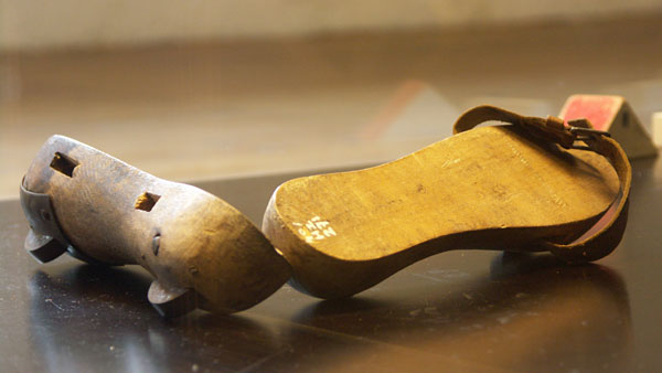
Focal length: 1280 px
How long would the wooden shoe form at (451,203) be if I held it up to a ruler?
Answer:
23.0cm
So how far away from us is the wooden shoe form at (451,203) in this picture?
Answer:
80.2cm
